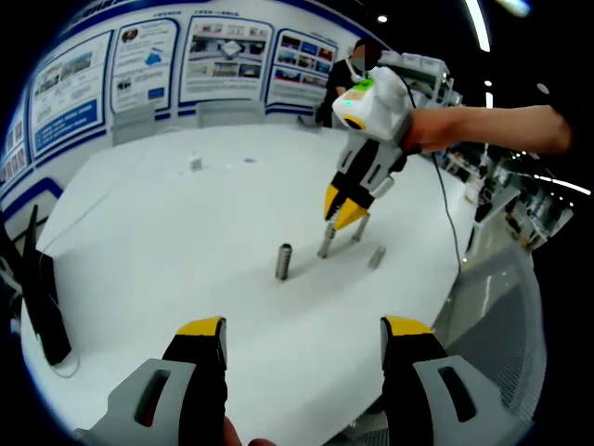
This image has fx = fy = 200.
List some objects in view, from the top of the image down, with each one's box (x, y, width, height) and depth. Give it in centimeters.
blue white poster: [266, 30, 72, 77], 185.2 cm
grey mesh chair: [196, 100, 69, 28], 91.0 cm
silver metal cylinder: [317, 221, 19, 37], 27.1 cm
silver metal cylinder: [276, 243, 16, 38], 22.2 cm
silver metal cylinder: [368, 246, 18, 23], 30.9 cm

